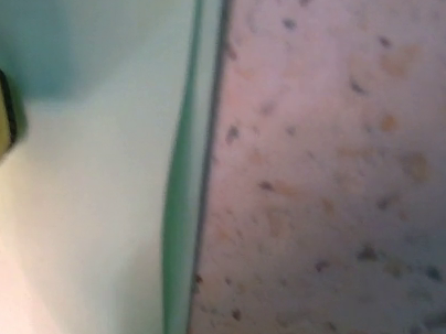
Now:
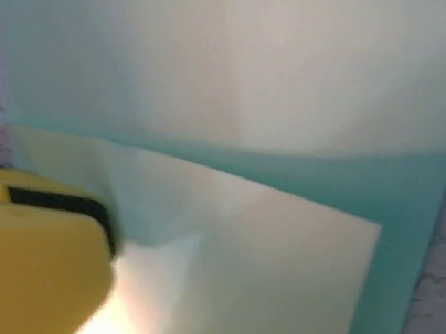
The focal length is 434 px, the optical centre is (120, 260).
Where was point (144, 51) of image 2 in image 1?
out of view
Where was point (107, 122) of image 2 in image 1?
out of view
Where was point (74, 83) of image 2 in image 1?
out of view
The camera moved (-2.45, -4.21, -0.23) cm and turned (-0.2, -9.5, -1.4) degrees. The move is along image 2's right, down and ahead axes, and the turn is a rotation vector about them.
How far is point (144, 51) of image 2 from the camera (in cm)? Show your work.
Match in image 1: out of view, so can't triangulate
Depth ≈ 7.8 cm
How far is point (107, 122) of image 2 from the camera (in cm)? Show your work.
Match in image 1: out of view, so can't triangulate
Depth ≈ 9.0 cm
